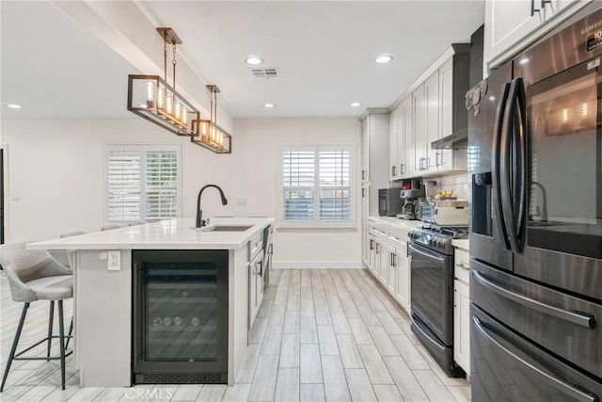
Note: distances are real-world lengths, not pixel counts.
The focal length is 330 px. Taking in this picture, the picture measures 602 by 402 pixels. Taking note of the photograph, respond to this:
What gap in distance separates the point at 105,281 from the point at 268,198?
377cm

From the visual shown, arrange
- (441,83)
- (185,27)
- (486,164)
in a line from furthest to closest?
(441,83), (185,27), (486,164)

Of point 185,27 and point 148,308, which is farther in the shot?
point 185,27

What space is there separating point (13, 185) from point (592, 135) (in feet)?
24.2

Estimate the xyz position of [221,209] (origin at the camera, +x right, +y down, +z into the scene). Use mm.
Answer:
(-1394, 148, 5746)

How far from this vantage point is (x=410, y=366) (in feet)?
7.81

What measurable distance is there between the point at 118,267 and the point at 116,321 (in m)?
0.34

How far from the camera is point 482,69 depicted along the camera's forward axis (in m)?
2.65

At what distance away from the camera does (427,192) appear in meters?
4.32

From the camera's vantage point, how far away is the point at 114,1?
2.09 metres

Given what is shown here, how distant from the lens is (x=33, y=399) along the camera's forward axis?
199 centimetres

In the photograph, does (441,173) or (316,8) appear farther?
(441,173)

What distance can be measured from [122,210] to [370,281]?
4.33 m

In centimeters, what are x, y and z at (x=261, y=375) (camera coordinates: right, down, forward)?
(-28, 120, 226)

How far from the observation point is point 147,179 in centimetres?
572

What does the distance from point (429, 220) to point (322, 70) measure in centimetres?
195

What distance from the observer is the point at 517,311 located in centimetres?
128

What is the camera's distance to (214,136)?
4098mm

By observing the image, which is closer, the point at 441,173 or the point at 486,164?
the point at 486,164

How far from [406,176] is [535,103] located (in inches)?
127

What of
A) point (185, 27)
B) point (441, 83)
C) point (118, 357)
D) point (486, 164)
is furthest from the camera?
point (441, 83)

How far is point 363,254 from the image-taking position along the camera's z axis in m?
5.57

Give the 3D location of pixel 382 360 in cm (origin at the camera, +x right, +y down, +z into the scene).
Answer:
(61, 120, 248)
